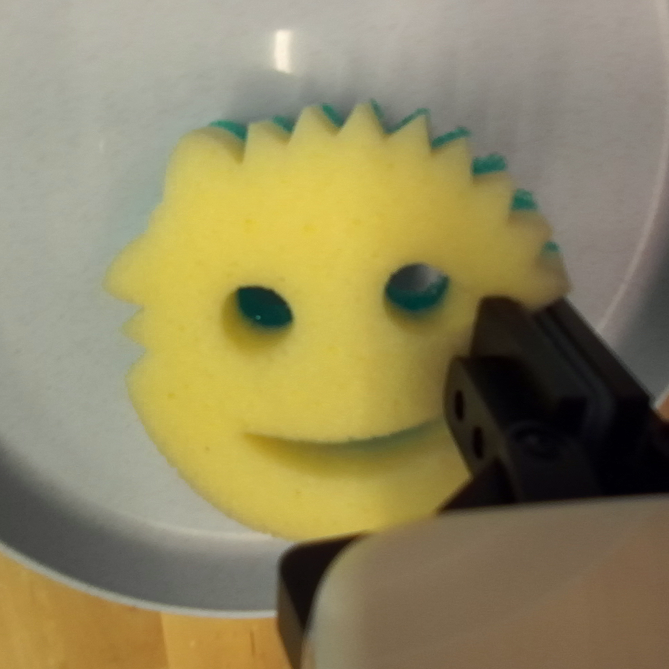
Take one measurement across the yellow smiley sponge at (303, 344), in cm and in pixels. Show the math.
Physical size: about 9.9 cm
Endpoints: (218, 508), (426, 111)
Size in the image = sqrt((426 - 218)^2 + (508 - 111)^2) = 448 px
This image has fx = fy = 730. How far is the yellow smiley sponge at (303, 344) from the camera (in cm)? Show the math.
Depth = focal length * physical size / size in the image = 730 * 9.9 / 448 = 16.1 cm
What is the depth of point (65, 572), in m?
0.208
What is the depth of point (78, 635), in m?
0.252
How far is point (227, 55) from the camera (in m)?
0.177
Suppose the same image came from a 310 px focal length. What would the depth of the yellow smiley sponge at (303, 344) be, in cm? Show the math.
Depth = focal length * physical size / size in the image = 310 * 9.9 / 448 = 6.9 cm
